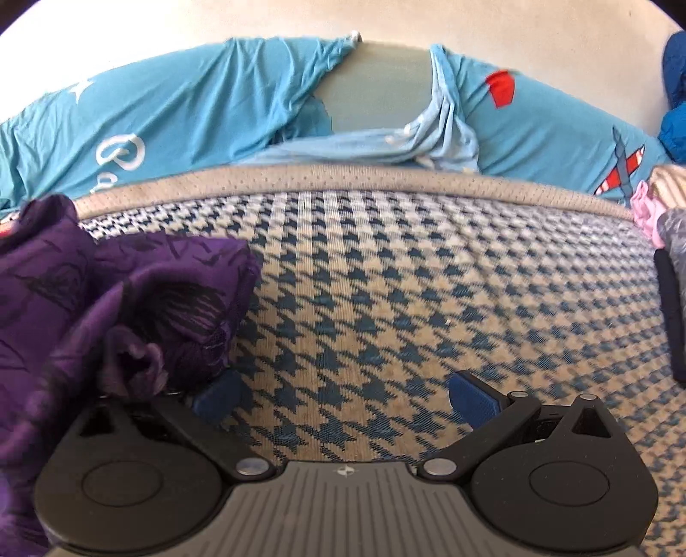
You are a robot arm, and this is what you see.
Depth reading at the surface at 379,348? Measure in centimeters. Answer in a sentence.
Along the camera's viewing axis, the surface at 379,348 is 19cm out.
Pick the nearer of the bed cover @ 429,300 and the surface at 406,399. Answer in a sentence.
Looking at the bed cover @ 429,300 and the surface at 406,399, what sits nearer the lens is the surface at 406,399.
